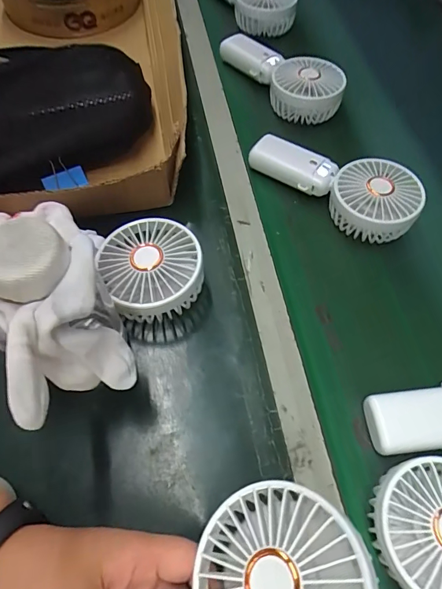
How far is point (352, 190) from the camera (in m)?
0.409
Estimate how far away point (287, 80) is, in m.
0.492
